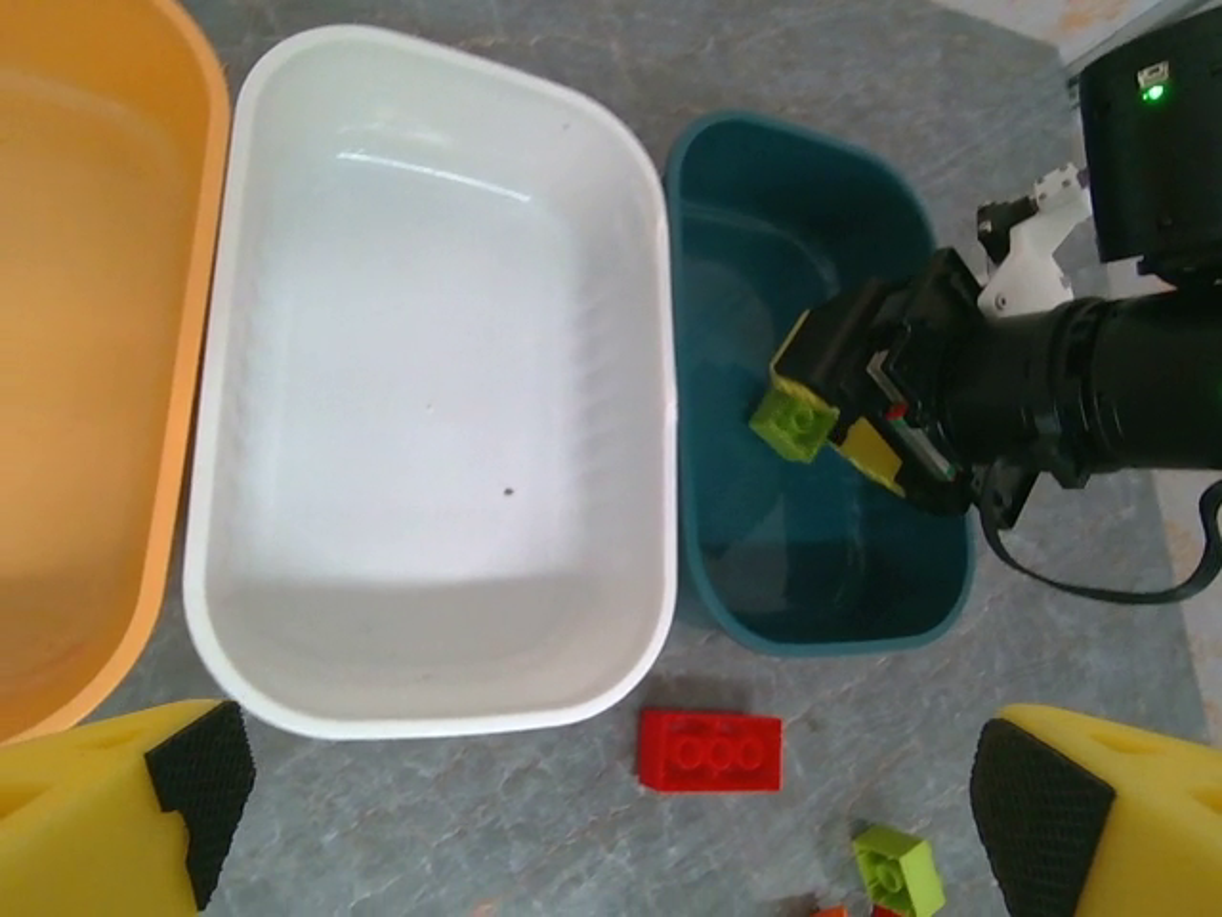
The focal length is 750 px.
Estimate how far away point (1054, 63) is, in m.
0.603
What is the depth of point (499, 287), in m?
0.341
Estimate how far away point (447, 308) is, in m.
0.328
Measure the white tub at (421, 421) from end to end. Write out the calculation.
Real size ≈ 24.2 cm
Opposite edges: (430, 44), (430, 736)
Size in the image = 736 − 44 = 692 px
